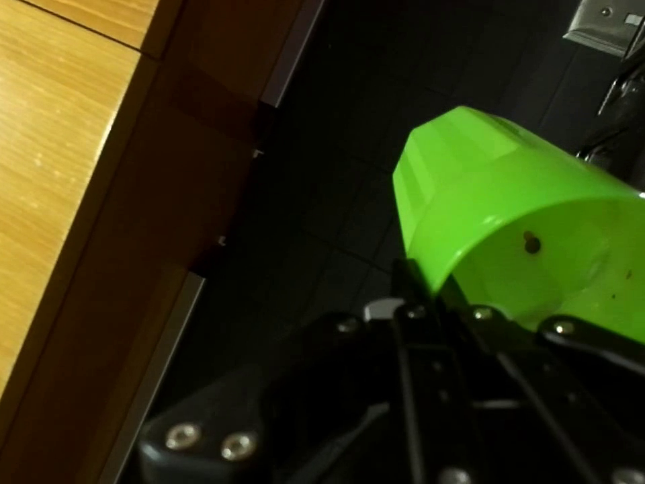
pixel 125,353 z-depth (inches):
18.1
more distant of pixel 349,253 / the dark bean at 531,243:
pixel 349,253
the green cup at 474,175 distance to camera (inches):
6.0
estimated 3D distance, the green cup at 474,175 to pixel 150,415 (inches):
21.1
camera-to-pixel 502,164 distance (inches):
5.9
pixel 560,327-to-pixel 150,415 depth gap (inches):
17.9
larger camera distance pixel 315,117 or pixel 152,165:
pixel 315,117
